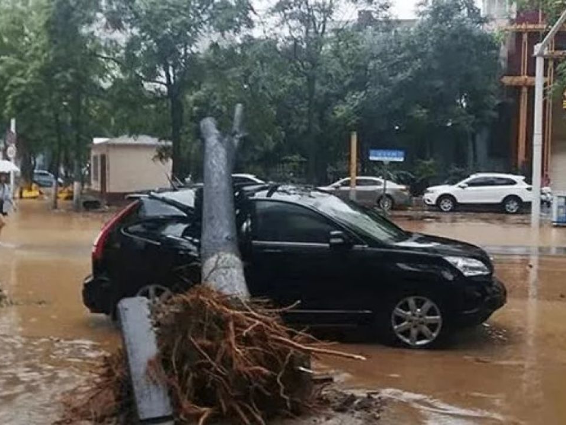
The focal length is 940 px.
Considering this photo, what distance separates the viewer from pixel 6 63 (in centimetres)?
3201

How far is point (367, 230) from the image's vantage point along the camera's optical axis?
8.97 meters

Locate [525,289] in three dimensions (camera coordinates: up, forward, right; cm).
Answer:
(-106, 1287, 335)

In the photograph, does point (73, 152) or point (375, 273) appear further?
point (73, 152)

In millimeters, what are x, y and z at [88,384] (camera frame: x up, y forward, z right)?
(-1262, 6938, -1428)

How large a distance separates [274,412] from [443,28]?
114ft

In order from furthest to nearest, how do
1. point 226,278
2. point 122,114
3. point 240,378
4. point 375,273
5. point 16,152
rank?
point 16,152
point 122,114
point 375,273
point 226,278
point 240,378

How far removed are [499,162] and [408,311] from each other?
121ft

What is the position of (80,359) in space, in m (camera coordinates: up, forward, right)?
(-1.28, 8.24, -1.76)

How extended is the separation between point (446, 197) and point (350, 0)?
30.8ft

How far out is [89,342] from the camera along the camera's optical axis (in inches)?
355

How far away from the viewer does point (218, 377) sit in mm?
5791

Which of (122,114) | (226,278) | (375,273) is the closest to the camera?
(226,278)

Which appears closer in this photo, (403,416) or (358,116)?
(403,416)

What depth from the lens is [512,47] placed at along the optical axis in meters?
41.4

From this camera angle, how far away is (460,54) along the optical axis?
39073 millimetres

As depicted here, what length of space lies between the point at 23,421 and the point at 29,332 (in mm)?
3339

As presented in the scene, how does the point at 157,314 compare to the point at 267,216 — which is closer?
the point at 157,314

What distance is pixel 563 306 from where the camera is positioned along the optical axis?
11.3m

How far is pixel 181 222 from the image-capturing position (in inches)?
366

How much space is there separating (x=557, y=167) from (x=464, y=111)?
207 inches

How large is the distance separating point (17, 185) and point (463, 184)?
20985 mm

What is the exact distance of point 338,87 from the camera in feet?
134
